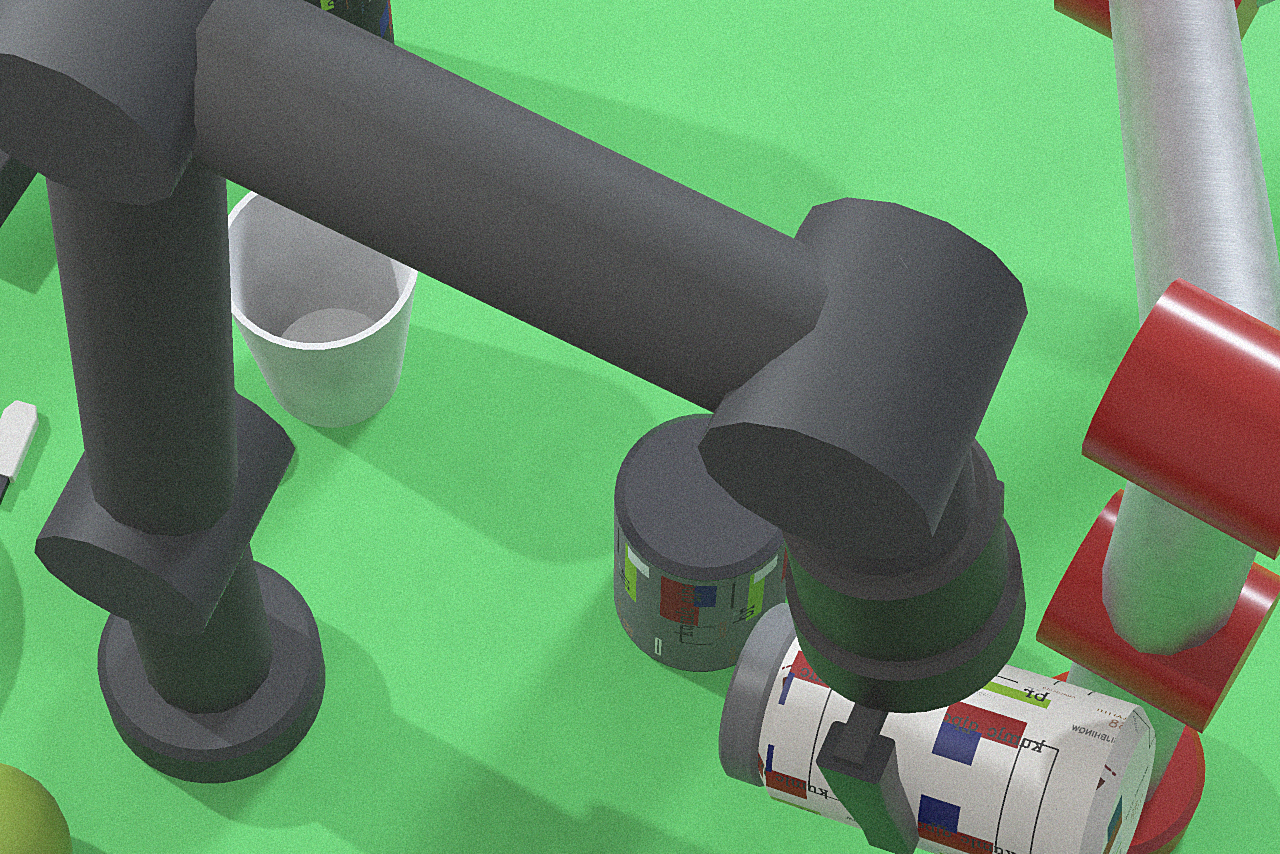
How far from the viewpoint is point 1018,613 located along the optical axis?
3.657ft

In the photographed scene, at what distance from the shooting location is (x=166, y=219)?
1.058 meters

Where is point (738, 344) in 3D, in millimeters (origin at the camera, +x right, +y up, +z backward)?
(27, 23, -986)

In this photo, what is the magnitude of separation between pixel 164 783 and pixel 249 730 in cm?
5.3

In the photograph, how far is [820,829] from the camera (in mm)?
1482

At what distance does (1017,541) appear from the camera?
1.538 metres

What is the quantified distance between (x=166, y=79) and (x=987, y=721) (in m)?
0.387

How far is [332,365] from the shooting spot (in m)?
1.479

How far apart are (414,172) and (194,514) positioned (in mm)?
336

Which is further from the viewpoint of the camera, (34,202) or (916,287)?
(34,202)

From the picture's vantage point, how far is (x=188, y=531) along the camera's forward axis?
129.4 centimetres

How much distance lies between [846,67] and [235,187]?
0.942 feet

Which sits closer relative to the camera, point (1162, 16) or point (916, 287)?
point (916, 287)

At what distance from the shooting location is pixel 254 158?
98.2 cm

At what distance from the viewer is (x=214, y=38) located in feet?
3.190

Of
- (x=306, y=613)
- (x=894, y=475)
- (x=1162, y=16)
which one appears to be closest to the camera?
(x=894, y=475)

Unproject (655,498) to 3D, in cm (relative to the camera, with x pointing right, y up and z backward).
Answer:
(0.6, -2.9, -142.5)
